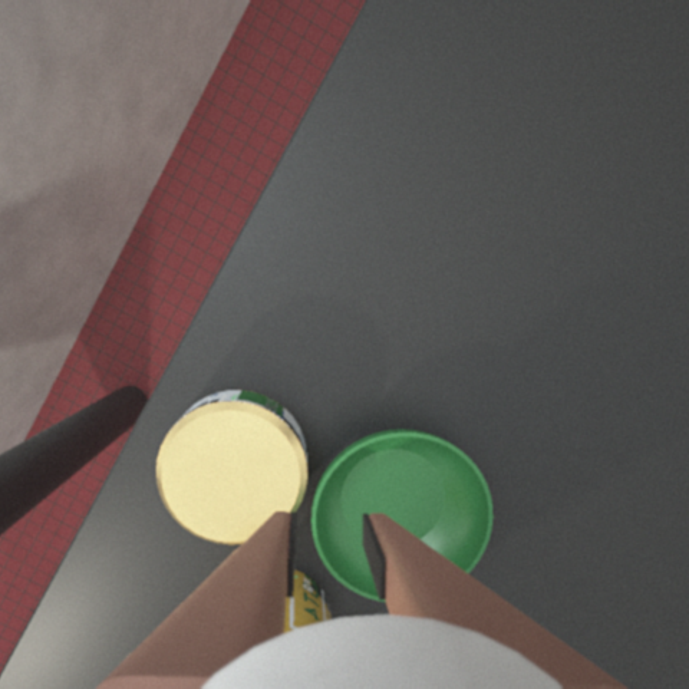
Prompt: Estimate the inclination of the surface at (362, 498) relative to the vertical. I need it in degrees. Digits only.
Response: 90

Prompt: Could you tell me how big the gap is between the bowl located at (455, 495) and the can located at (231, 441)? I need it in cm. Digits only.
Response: 0.7

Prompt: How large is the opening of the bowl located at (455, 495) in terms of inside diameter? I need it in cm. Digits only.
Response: 10.1

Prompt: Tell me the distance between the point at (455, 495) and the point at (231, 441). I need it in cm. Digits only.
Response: 14.7

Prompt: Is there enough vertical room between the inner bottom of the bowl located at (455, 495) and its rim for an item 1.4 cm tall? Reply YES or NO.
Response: YES.

